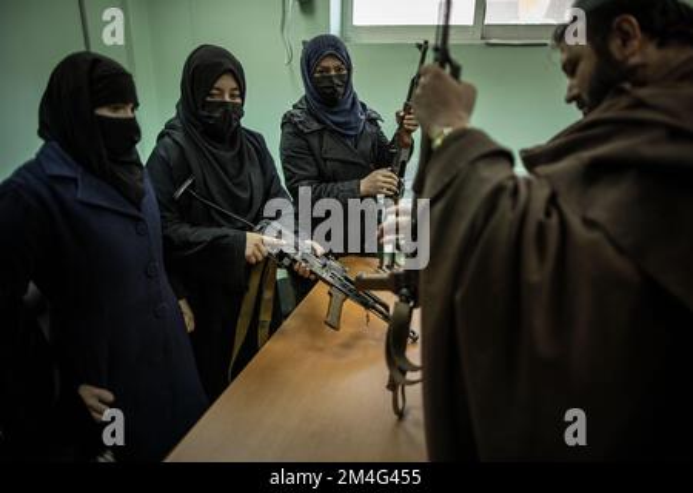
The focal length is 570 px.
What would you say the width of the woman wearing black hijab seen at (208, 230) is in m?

0.37

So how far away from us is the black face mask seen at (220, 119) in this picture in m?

1.66

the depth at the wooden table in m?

1.29

